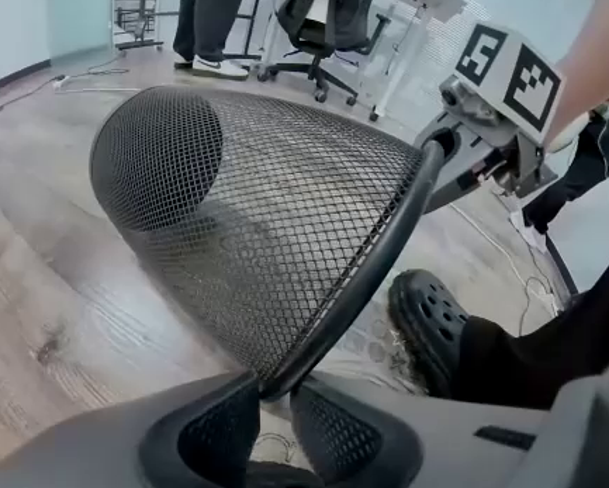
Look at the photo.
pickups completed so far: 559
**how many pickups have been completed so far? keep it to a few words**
559 pickups

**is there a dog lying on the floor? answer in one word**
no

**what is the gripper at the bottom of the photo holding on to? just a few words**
the rim of a mesh basket

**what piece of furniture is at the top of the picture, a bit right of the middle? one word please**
chair

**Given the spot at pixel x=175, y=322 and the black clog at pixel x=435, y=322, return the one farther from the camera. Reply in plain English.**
Depth comparison of the spot at pixel x=175, y=322 and the black clog at pixel x=435, y=322: the farther is the black clog at pixel x=435, y=322.

